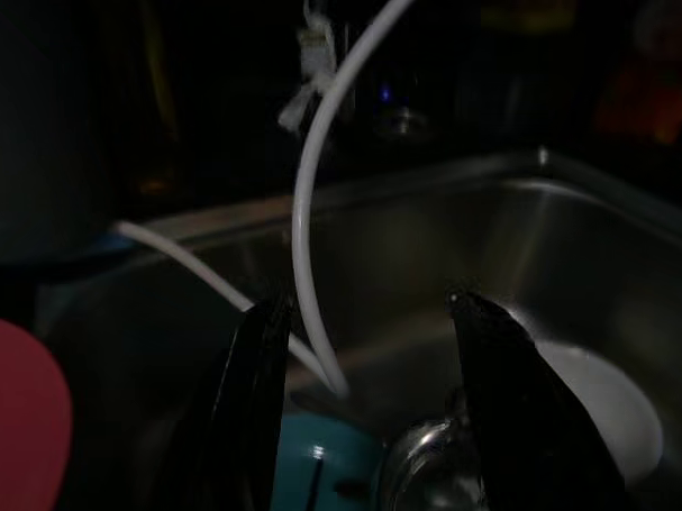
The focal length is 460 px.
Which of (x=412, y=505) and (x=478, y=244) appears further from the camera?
(x=478, y=244)

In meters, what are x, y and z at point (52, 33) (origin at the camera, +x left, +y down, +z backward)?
(0.155, -0.119, -0.243)

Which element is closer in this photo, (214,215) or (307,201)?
(307,201)

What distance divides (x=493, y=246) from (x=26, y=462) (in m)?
0.45

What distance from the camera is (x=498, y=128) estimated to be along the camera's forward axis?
1.639ft

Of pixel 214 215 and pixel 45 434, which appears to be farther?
pixel 214 215

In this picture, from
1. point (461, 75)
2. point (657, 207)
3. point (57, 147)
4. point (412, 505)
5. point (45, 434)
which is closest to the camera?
point (45, 434)

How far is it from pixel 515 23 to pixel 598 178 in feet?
0.58

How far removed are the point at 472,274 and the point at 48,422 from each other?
42.8 centimetres

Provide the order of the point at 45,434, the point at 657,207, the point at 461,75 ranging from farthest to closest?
1. the point at 461,75
2. the point at 657,207
3. the point at 45,434

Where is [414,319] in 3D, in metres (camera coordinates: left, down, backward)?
(-0.081, 0.071, -0.508)

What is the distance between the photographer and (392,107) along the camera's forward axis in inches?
19.43

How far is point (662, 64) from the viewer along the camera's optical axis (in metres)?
0.44

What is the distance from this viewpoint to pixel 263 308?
9.6 cm

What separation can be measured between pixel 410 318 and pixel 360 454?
0.16 metres

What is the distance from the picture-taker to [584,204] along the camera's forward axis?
0.47 metres

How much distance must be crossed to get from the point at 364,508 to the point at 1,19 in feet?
1.31

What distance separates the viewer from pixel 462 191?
455 millimetres

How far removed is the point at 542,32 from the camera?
44.5cm

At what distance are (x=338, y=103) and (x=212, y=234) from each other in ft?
0.51

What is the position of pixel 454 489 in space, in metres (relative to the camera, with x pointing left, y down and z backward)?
(-0.083, 0.170, -0.330)

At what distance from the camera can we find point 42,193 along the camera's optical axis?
26.8cm

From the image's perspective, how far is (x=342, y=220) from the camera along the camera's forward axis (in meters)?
0.41
